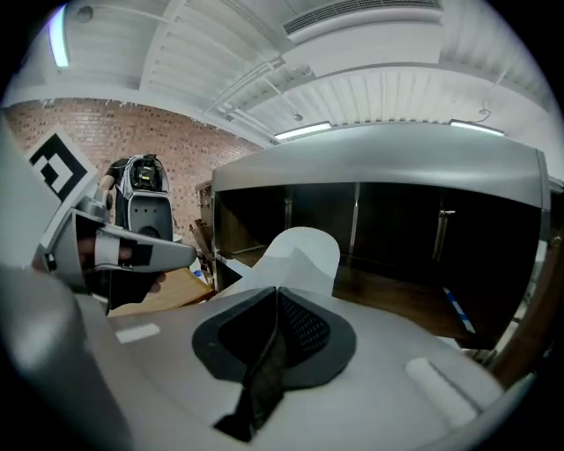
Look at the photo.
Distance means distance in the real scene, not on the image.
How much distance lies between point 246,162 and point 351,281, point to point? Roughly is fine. 412 mm
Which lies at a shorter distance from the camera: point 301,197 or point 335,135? Point 335,135
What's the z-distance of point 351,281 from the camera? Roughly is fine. 324 mm
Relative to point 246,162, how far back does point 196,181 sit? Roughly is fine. 1716 mm
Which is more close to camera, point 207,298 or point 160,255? Point 160,255
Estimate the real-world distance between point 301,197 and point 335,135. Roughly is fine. 544 mm
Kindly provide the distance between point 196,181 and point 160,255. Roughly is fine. 2422 mm
